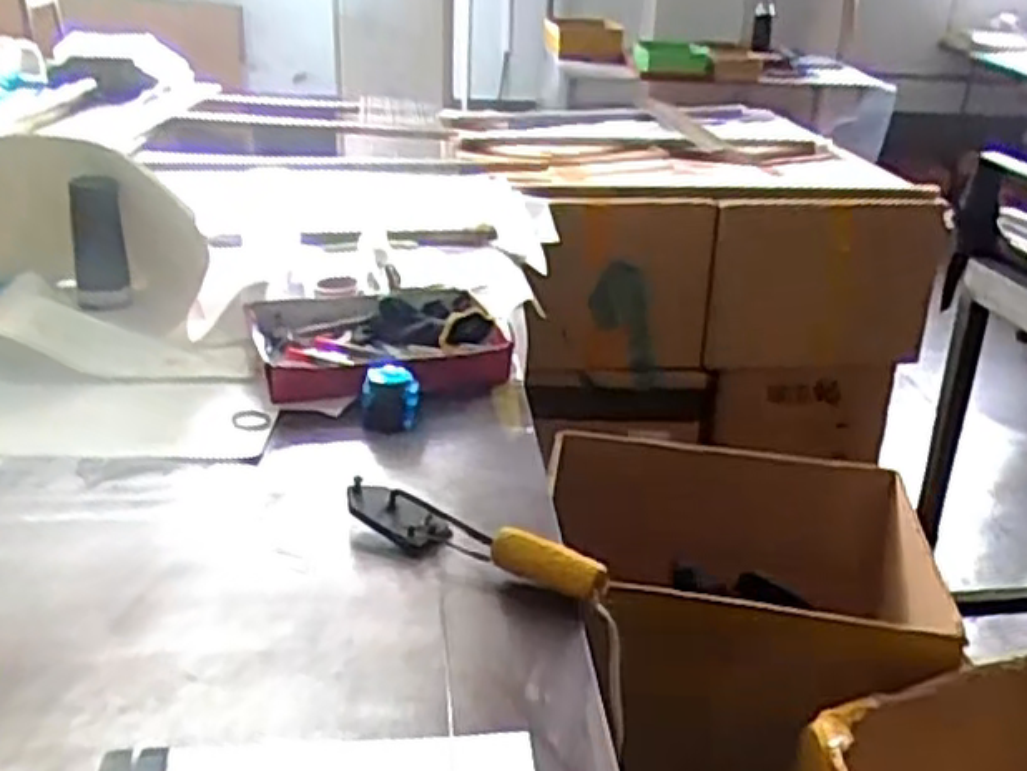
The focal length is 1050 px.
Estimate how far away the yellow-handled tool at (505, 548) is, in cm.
97.1
